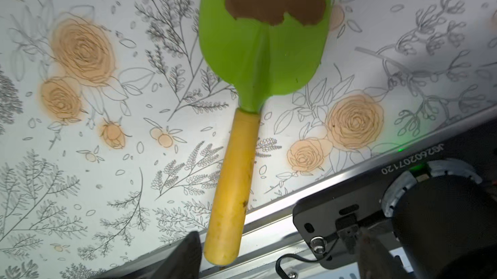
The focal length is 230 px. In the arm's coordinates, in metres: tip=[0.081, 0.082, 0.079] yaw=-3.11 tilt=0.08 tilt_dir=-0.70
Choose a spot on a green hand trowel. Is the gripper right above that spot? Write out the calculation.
Green hand trowel: pixel (261, 57)
Spot straight below the gripper: (284, 147)
Gap right in the picture: about -0.014 m
Gap up in the picture: about 0.059 m
Picture right, in the arm's axes = (cos(yaw), sin(yaw)) = (cos(-3.11), sin(-3.11)) = (-1.000, -0.032)
Picture up, in the arm's axes = (-sin(yaw), cos(yaw)) = (0.032, -1.000)
Move = gap right * picture right + gap up * picture up = -0.014 * (-1.000, -0.032) + 0.059 * (0.032, -1.000) = (0.016, -0.059) m
Target = tip + move = (0.081, 0.082) + (0.016, -0.059) = (0.097, 0.023) m
Distance to move = sqrt(0.016^2 + (-0.059)^2) = 0.061 m
Lined up (within 0.02 m)? 0.061 >= 0.02, so no
